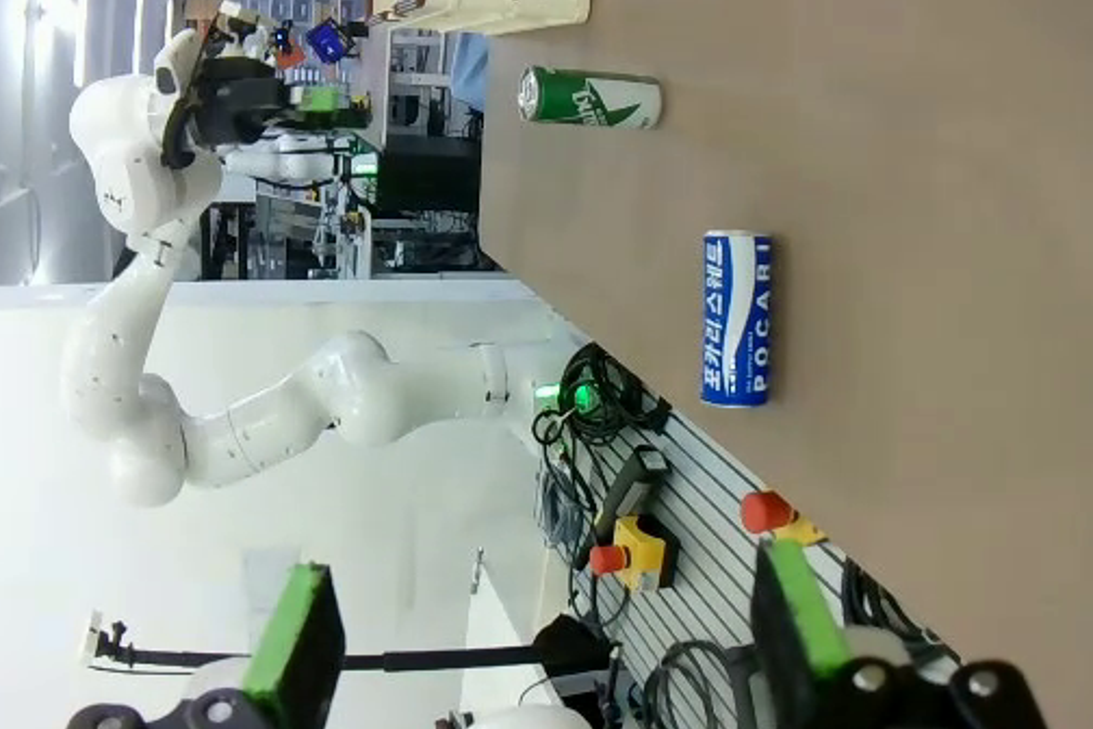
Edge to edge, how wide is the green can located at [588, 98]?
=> Looks like 2.1 inches.
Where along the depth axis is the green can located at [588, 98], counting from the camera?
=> Depth: 28.3 inches.
